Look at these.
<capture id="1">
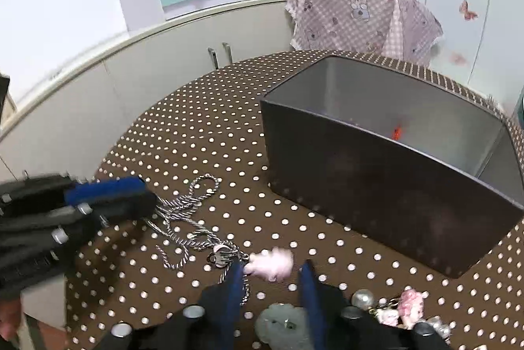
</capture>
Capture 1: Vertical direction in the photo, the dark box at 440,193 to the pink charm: down.
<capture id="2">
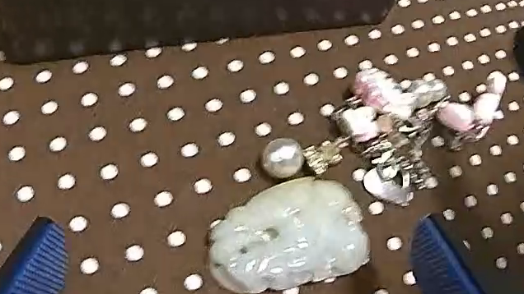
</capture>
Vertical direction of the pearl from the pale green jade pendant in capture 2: up
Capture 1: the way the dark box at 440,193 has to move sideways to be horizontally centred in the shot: left.
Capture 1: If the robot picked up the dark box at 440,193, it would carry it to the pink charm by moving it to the left in the frame.
